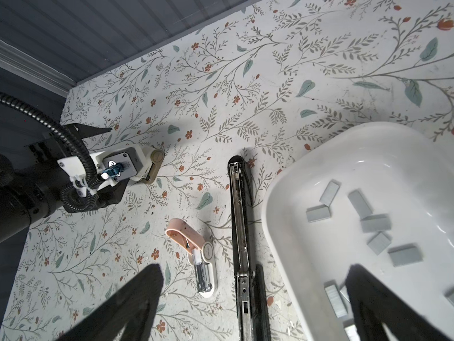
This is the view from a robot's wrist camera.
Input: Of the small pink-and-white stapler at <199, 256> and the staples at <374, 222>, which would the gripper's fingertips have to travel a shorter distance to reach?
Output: The staples.
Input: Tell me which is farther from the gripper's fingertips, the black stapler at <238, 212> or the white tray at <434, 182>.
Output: The white tray.
